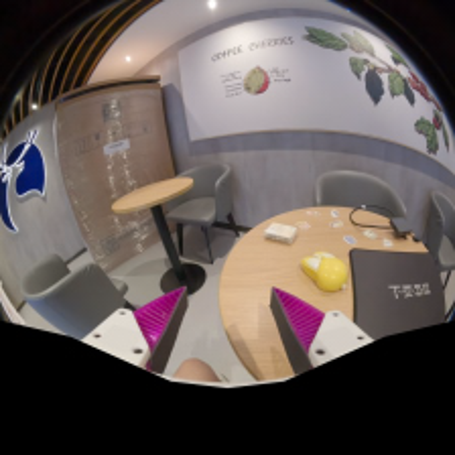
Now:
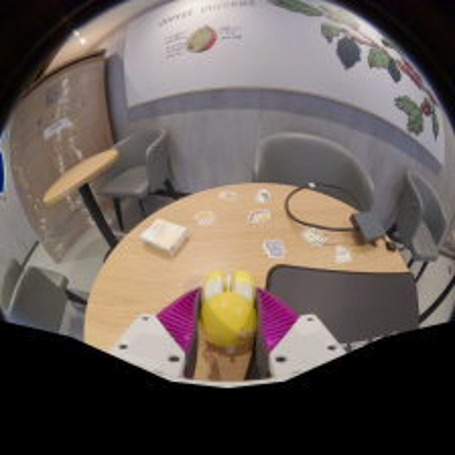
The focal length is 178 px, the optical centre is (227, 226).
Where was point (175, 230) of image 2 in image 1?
[290, 228]
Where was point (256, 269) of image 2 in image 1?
[342, 250]
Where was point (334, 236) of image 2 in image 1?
[381, 233]
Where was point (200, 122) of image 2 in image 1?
[260, 161]
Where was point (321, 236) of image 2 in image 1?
[374, 234]
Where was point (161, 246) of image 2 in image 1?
[283, 237]
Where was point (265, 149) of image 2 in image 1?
[322, 185]
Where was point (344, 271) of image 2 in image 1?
[389, 250]
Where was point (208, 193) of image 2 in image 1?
[298, 212]
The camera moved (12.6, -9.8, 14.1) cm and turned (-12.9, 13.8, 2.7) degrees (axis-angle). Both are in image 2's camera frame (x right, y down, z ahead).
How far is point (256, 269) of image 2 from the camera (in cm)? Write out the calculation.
Match in image 1: (342, 250)
Lens distortion: too large to triangulate
Estimated depth ≈ 23.4 cm
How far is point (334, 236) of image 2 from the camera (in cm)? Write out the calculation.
Match in image 1: (381, 233)
Lens distortion: too large to triangulate
Estimated depth ≈ 26.8 cm
